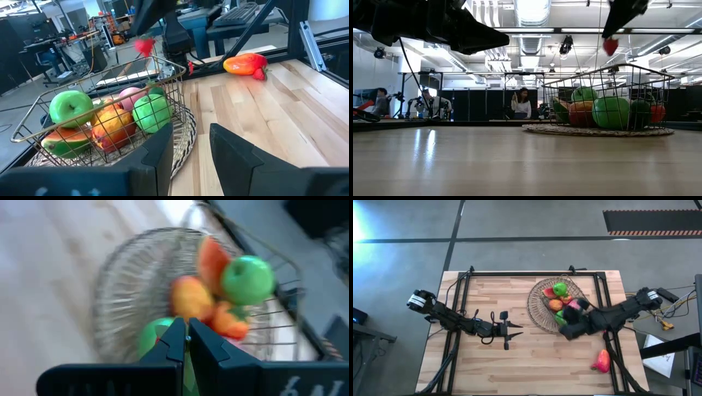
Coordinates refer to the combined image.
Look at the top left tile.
how far sideways is the red slice at <62, 141> from the tool tip
In centimetres, please.
Answer:
20.6 cm left
Report the distance the red slice at <62, 141> lies ahead of the fingertips along the gripper's heading. In centimetres, please.
Answer:
16.1 cm
